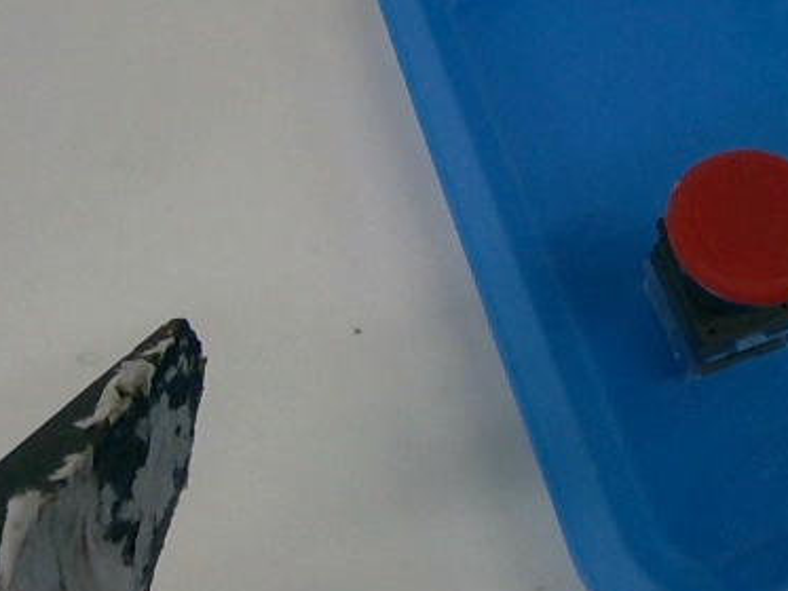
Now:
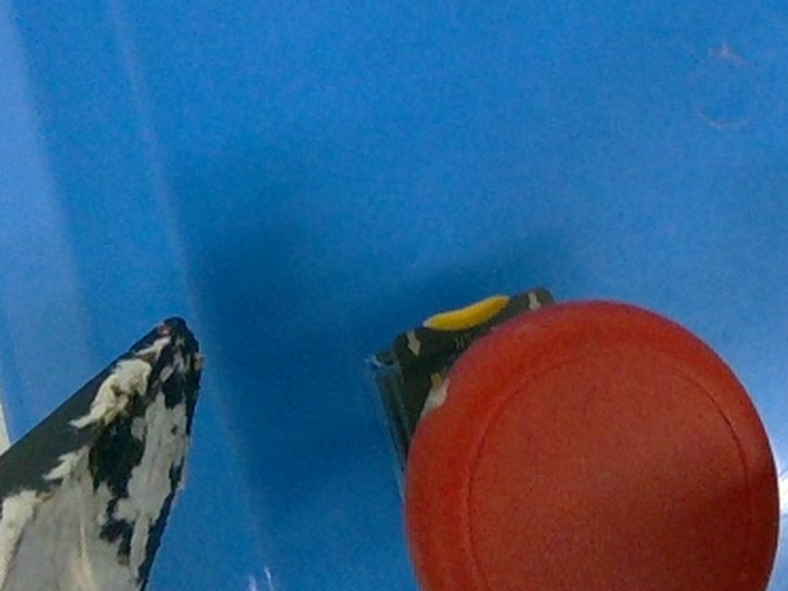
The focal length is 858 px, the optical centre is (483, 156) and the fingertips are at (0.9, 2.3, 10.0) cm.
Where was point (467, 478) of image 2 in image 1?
[696, 209]
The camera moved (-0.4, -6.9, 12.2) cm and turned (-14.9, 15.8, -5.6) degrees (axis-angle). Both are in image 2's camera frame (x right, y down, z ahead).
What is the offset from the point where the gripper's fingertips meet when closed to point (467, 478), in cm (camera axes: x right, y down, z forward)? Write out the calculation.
Same point in image 1: (696, 209)
Lens distortion: small
Corrected for the turn = (696, 209) rotated by (14.9, -15.8, 5.6) degrees = (461, -7)
Shift in y = -7 - 478 = -485 px
Pixels from centre = -7 - 156 = -163 px
Depth = (focal length · move down - pixels from centre · move ahead) / shift = (858 · (-6.9) - (-163) · 12.2) / (-485) = (-5920.2 - (-1988.6)) / (-485) = -3931.6 / (-485) = 8.1 cm
Right of the camera = (x - centre x) · depth / focal length = (467 - 483) · 8.1 / 858 = -0.2 cm
Down from the camera = (y - centre y) · depth / focal length = (478 - 156) · 8.1 / 858 = 3.0 cm
Offset = (right, down, depth) - fingertips = (-0.2, 3.0, 8.1) - (0.9, 2.3, 10.0) = (-1.1, 0.7, -1.9) cm
Is that point where the fingertips would close? yes
